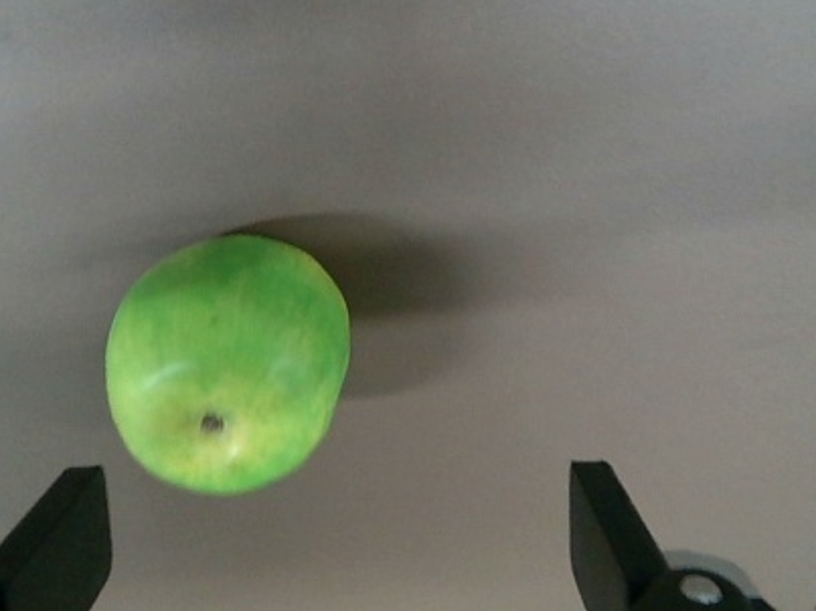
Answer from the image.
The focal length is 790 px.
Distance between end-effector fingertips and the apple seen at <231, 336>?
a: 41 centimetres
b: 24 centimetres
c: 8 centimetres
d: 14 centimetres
c

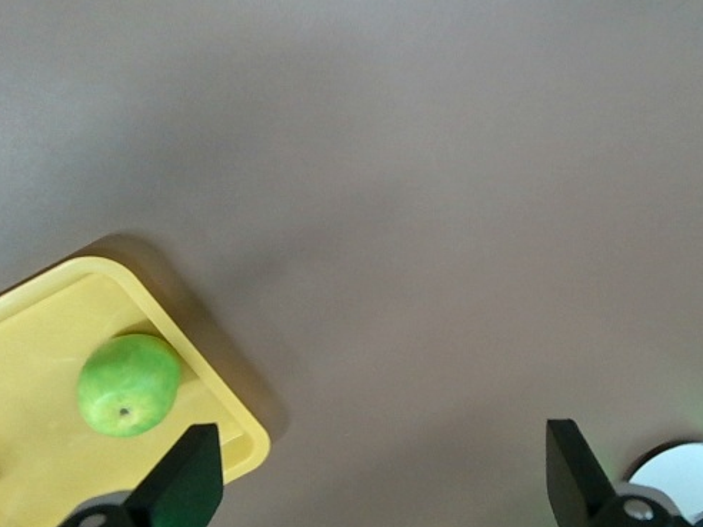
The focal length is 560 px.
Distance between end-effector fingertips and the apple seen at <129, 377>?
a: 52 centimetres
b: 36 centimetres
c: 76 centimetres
b

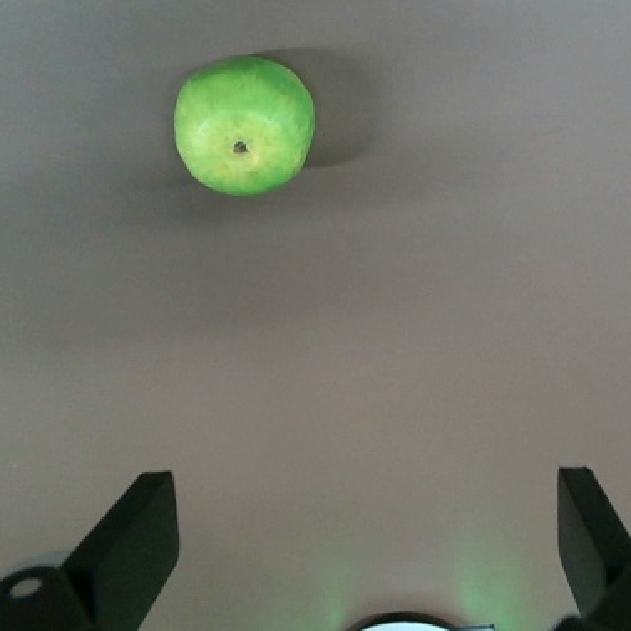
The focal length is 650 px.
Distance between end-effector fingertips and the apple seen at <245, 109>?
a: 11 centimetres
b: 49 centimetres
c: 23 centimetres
c

